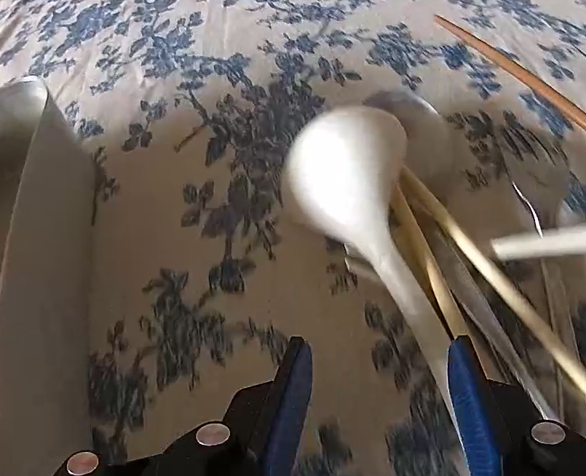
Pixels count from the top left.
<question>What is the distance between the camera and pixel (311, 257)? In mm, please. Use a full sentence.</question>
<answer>The camera sees pixel (311, 257) at a depth of 166 millimetres.</answer>
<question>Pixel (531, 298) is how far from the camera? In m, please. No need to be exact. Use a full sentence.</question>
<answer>Pixel (531, 298) appears at a camera distance of 0.15 metres.</answer>
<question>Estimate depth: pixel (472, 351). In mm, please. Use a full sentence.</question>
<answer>The camera sees pixel (472, 351) at a depth of 106 millimetres.</answer>
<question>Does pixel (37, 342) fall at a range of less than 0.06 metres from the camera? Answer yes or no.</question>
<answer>No.</answer>
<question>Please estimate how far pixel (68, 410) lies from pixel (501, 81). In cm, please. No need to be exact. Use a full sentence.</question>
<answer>The distance from pixel (68, 410) to pixel (501, 81) is 24 centimetres.</answer>
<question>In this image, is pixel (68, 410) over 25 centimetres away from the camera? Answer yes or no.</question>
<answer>No.</answer>
